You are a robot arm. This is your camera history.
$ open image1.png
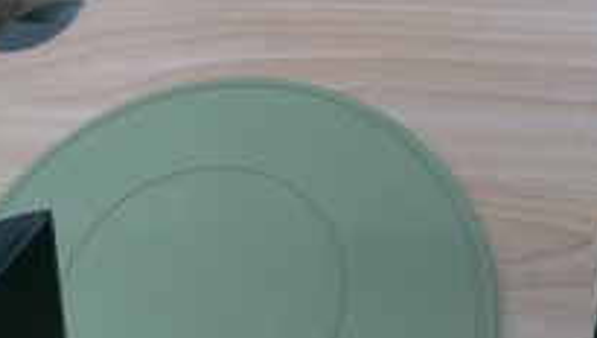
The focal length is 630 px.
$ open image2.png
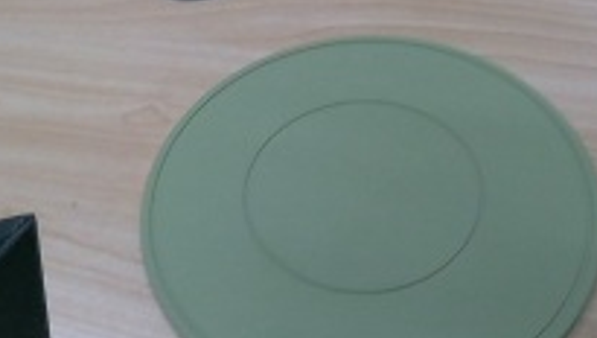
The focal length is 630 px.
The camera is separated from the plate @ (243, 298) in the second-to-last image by 17.3 centimetres.
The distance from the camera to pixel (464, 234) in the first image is 17.7 centimetres.
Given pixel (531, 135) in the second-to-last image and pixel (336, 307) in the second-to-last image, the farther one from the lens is pixel (531, 135) in the second-to-last image.
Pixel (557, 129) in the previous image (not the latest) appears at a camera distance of 19.8 centimetres.
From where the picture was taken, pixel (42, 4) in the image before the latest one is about 29.1 centimetres away.
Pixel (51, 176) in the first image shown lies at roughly 20.7 centimetres from the camera.
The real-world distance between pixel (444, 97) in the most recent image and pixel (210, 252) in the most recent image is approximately 10.8 centimetres.
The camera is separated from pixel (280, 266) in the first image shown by 17.8 centimetres.
